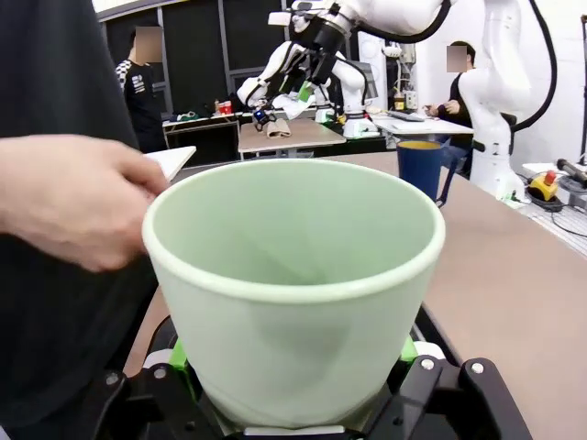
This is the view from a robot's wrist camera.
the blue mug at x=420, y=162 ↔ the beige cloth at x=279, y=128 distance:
168.2 cm
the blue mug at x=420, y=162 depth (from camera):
47.3 cm
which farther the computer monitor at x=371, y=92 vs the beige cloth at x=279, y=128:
the computer monitor
